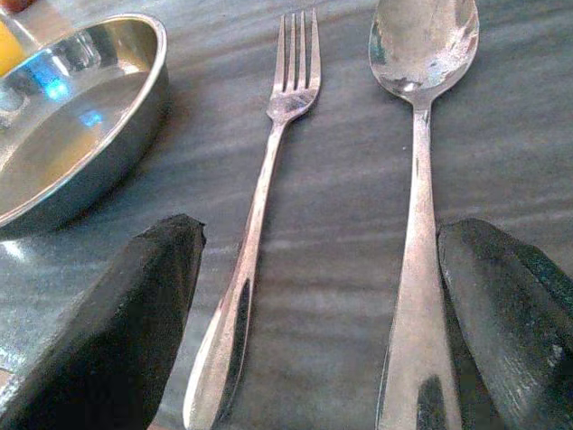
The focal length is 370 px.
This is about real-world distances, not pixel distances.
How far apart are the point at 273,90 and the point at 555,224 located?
11.7 cm

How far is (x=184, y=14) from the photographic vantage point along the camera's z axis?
244 mm

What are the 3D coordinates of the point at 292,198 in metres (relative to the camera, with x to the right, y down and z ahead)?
(0.002, -0.006, 0.129)

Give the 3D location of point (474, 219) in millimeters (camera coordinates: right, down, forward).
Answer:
(48, 1, 94)

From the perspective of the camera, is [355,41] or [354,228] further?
[355,41]

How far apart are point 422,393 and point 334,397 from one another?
0.070ft

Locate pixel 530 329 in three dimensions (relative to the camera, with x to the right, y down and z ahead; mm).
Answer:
(42, 20, 63)

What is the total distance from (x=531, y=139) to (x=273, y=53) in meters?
0.122

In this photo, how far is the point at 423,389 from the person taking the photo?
0.270 feet

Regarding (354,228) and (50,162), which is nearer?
(354,228)

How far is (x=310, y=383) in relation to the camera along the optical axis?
0.095 metres

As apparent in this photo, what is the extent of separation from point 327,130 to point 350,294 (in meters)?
0.065

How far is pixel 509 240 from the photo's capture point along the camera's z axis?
0.080 meters

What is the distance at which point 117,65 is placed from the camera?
217mm

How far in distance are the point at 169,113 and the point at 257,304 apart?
121mm

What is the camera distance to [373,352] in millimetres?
93

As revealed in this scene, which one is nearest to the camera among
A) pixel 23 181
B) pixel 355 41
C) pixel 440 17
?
pixel 440 17

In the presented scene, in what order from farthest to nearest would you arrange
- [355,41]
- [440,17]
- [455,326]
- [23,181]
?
[23,181]
[355,41]
[440,17]
[455,326]

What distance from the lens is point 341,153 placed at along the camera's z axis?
131 mm

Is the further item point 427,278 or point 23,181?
point 23,181

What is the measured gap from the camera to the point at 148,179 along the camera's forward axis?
0.543ft

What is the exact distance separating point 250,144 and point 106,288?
0.323ft

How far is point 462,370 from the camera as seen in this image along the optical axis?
0.270ft
